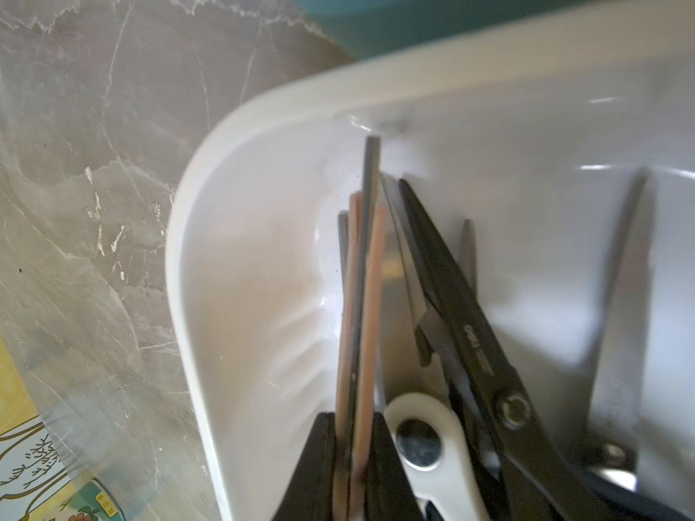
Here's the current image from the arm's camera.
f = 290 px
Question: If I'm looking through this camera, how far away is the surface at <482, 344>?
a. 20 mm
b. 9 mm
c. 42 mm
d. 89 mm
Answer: d

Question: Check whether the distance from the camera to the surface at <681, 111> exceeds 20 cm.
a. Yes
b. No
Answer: b

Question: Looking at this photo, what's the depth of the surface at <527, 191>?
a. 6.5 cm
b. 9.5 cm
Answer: b

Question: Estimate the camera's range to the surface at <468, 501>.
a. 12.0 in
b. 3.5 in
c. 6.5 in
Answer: b

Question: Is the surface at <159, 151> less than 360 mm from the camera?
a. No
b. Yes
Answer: b

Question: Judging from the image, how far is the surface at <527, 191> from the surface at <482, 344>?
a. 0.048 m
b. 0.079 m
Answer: a

